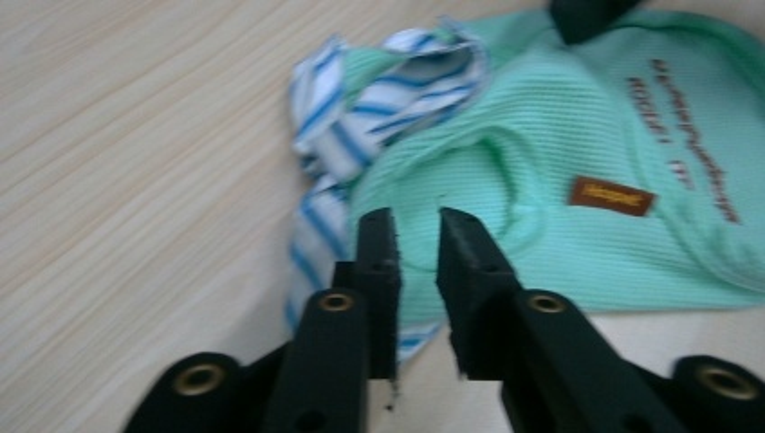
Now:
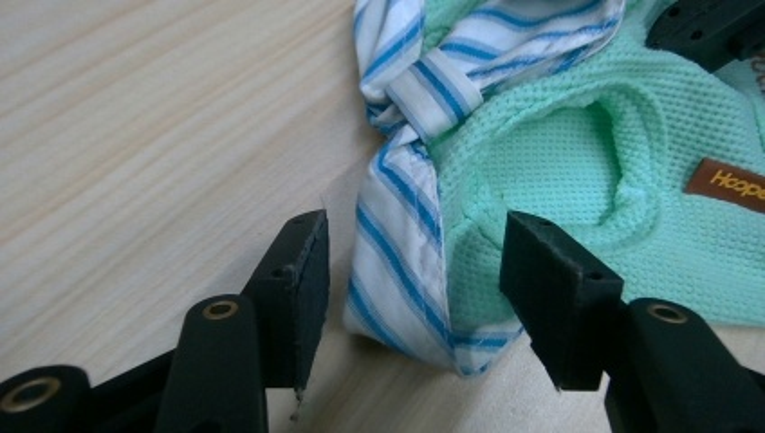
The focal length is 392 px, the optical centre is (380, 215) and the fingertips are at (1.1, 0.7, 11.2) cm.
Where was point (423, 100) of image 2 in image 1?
[335, 154]
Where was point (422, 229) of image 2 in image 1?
[332, 257]
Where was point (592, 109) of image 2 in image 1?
[483, 144]
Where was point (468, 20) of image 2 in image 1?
[372, 87]
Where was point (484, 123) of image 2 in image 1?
[382, 169]
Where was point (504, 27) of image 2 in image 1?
[401, 89]
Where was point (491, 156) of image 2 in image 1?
[398, 191]
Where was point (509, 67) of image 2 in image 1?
[401, 123]
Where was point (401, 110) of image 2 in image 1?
[322, 162]
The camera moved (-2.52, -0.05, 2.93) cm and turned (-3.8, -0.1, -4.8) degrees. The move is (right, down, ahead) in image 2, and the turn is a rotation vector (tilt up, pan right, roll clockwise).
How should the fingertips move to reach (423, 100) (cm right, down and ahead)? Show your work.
Same point in image 1: (335, 154)
Lens distortion: small
Corrected for the turn = (335, 154) rotated by (3.8, 0.1, 4.8) degrees = (342, 124)
Disparity in x = 342 − 423 = -81 px
Pixels from centre = 342 − 380 = -38 px
Depth = (focal length × move right − pixels from centre × move ahead) ÷ disparity = (392 × (-2.52) − (-38) × 2.93) ÷ (-81) = (-987.84 − (-111.34)) ÷ (-81) = -876.5 ÷ (-81) = 10.8 cm
Right of the camera = (x − centre x) × depth ÷ focal length = (423 − 380) × 10.8 ÷ 392 = 1.2 cm
Down from the camera = (y − centre y) × depth ÷ focal length = (100 − 215) × 10.8 ÷ 392 = -3.2 cm
Offset = (right, down, depth) − fingertips = (1.2, -3.2, 10.8) − (1.1, 0.7, 11.2) = (0.1, -3.9, -0.4) cm
Between the fingers? no
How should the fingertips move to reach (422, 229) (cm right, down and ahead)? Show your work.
Same point in image 1: (332, 257)
Lens distortion: small
Corrected for the turn = (332, 257) rotated by (3.8, 0.1, 4.8) degrees = (331, 227)
Disparity in x = 331 − 422 = -91 px
Pixels from centre = 331 − 380 = -49 px
Depth = (focal length × move right − pixels from centre × move ahead) ÷ disparity = (392 × (-2.52) − (-49) × 2.93) ÷ (-91) = (-987.84 − (-143.57)) ÷ (-91) = -844.27 ÷ (-91) = 9.3 cm
Right of the camera = (x − centre x) × depth ÷ focal length = (422 − 380) × 9.3 ÷ 392 = 1.0 cm
Down from the camera = (y − centre y) × depth ÷ focal length = (229 − 215) × 9.3 ÷ 392 = 0.3 cm
Offset = (right, down, depth) − fingertips = (1.0, 0.3, 9.3) − (1.1, 0.7, 11.2) = (-0.1, -0.4, -1.9) cm
Between the fingers? yes
